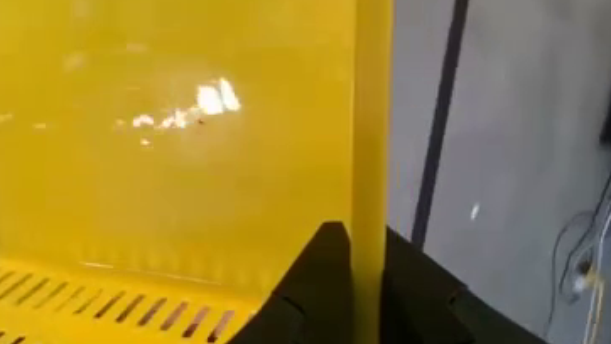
Operator: Is the point at <324, 0> in excess of 7 centimetres from the lens? Yes or no?
Robot: Yes.
Operator: Which of the point at <458, 216> and the point at <583, 274> is the camera farther from?
Robot: The point at <583, 274>.
Operator: Does the camera see the point at <156, 10> from a shorter distance than the point at <495, 76>? Yes or no?
Robot: Yes.
Operator: Find the distance between the point at <458, 216> and the point at <156, 10>. No need to be exact. Don't use digits.
Robot: One hundred sixty-two centimetres.
Operator: Where along the depth axis is the point at <444, 81>, counting from the camera? No need to be exact. Don't use digits.
Robot: One hundred sixty-two centimetres.
